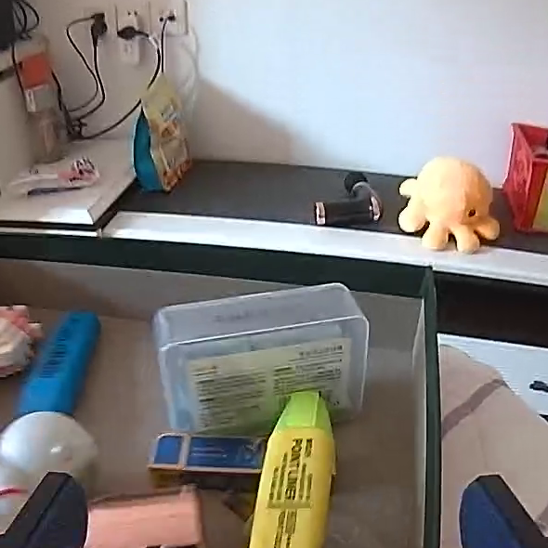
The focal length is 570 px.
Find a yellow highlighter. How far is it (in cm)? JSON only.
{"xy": [288, 533], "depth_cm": 18.5}
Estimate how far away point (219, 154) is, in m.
1.33
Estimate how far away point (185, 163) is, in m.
1.27
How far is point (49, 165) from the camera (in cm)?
121.0
